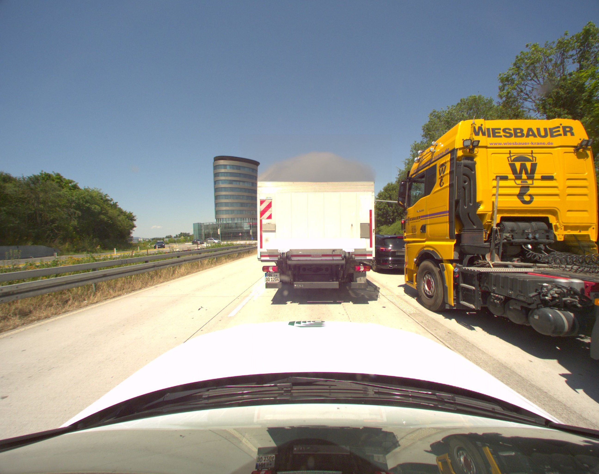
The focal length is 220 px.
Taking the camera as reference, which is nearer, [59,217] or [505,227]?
[505,227]

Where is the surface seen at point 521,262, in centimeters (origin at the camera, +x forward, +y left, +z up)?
(376, -366, -44)

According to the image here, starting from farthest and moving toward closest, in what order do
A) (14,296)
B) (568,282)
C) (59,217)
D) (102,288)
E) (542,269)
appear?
1. (59,217)
2. (102,288)
3. (14,296)
4. (542,269)
5. (568,282)

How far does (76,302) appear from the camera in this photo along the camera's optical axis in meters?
5.35

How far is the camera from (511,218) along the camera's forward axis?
4211mm

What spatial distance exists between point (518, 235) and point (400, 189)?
8.25 ft

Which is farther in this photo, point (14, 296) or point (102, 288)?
point (102, 288)

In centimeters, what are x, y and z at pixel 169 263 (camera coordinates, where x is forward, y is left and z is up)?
(915, 548, -112)

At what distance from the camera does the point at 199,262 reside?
12.2m

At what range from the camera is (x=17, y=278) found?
459 cm

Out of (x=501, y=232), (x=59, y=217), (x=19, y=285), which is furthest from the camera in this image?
(x=59, y=217)

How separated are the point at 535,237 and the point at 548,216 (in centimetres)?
55

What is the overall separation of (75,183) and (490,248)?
42.4 metres

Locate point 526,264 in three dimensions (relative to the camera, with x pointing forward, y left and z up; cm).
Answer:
(377, -375, -48)

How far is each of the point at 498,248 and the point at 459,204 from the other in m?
1.04

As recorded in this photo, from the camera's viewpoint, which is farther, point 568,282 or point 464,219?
point 464,219

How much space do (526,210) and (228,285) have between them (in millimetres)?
7527

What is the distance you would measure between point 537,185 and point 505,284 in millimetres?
2213

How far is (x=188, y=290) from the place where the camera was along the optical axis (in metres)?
6.64

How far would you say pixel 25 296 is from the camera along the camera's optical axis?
14.8 ft

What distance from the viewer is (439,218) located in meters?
4.33

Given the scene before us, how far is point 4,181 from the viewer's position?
21.7 metres

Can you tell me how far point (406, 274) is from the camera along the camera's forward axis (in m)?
5.88
